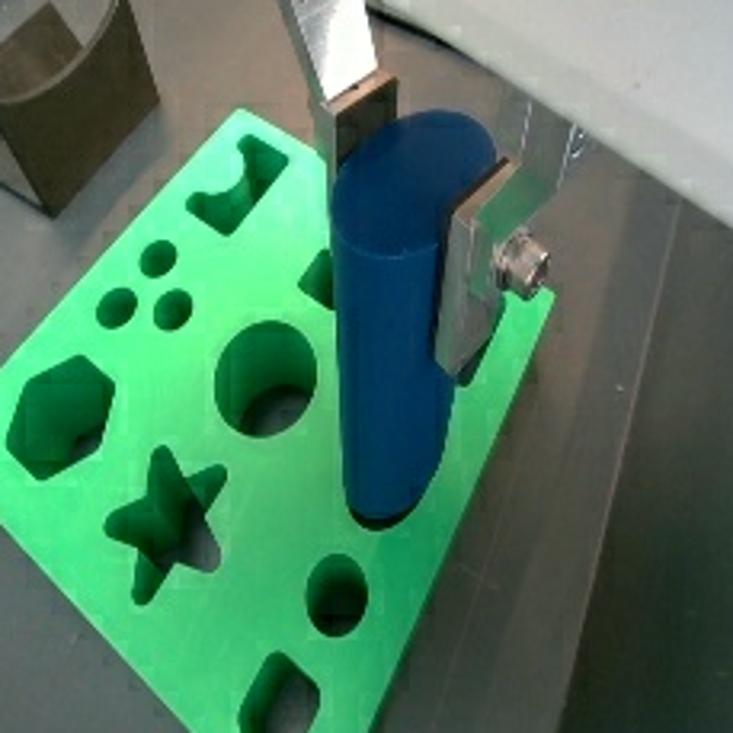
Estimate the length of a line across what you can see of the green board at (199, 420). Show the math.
Real span ≈ 22.9 cm
Opposite edges: (43, 325), (439, 568)
Apparent span = sqrt((439 - 43)^2 + (568 - 325)^2) = 465 px
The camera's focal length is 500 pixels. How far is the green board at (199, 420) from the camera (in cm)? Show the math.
Depth = focal length * real span / apparent span = 500 * 22.9 / 465 = 24.6 cm
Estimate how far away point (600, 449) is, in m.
0.295
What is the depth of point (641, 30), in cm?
6.1
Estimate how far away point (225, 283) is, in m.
0.280
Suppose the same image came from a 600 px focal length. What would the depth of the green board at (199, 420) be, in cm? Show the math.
Depth = focal length * real span / apparent span = 600 * 22.9 / 465 = 29.5 cm
